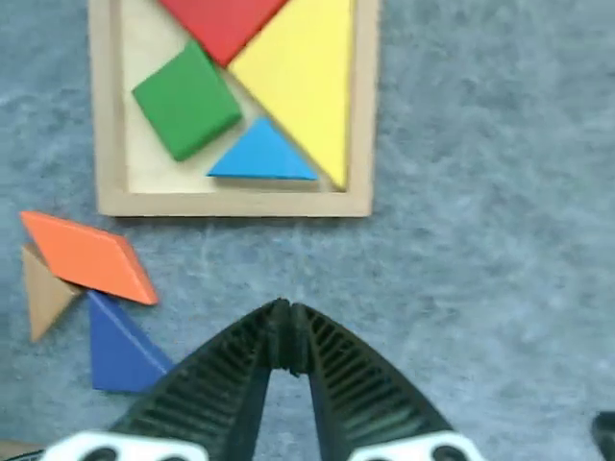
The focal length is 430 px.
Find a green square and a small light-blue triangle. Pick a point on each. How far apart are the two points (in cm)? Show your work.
Green square: at (186, 101), depth ≈ 17.8 cm
Small light-blue triangle: at (263, 156), depth ≈ 17.6 cm
Gap across the image ≈ 3.9 cm
Depth gap = 17.8 - 17.6 = 0.2 cm
Straight-line distance = sqrt(gap across the image^2 + depth gap^2) = sqrt(3.9^2 + 0.2^2) = 3.9 cm
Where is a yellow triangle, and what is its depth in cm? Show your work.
Position in the image: (293, 67)
Edge pixels: (247, 89), (350, 94)
Apparent span = sqrt((350 - 247)^2 + (94 - 89)^2) = 103 px
Real span ≈ 4.1 cm
Distance = focal length * real span / apparent span = 430 * 4.1 / 103 = 17.1 cm
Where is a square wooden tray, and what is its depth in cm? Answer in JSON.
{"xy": [135, 37], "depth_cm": 18.7}
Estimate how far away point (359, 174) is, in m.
0.173
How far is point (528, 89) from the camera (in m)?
0.168
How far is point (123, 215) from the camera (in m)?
0.191
